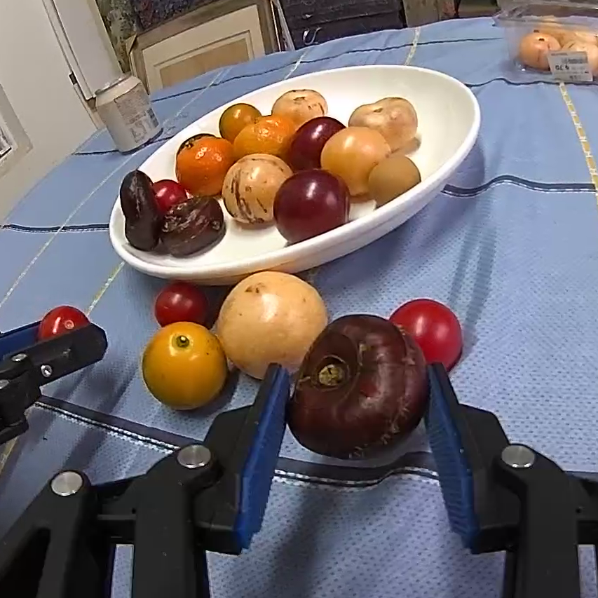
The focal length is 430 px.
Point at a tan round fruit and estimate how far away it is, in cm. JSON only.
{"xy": [273, 315], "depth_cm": 16.3}
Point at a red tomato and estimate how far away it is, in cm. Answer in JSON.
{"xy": [428, 321], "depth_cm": 15.1}
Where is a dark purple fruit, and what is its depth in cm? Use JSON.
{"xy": [194, 226], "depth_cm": 23.8}
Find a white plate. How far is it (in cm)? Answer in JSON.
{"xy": [448, 109], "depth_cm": 27.1}
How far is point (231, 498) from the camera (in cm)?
6.9
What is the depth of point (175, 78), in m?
1.348
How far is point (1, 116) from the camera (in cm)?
101.6
